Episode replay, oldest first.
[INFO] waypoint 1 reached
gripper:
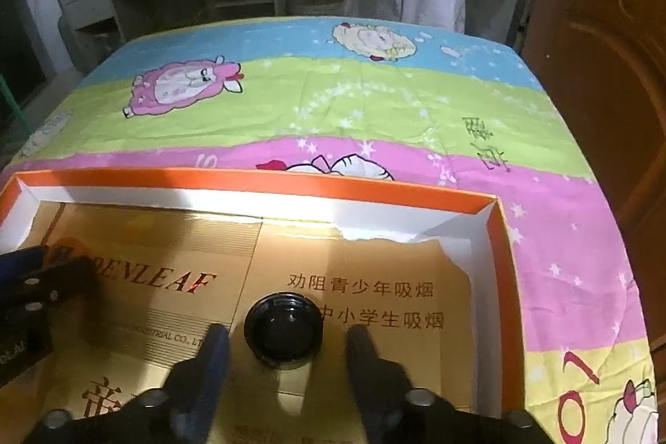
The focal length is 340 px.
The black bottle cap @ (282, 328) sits 13 centimeters from the camera.
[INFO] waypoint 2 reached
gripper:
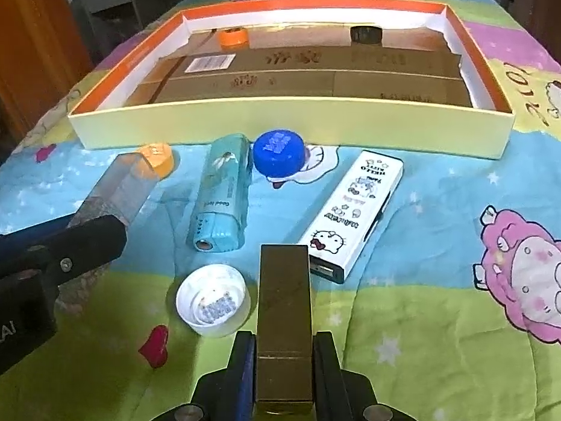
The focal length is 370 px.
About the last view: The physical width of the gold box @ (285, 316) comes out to 2 centimeters.
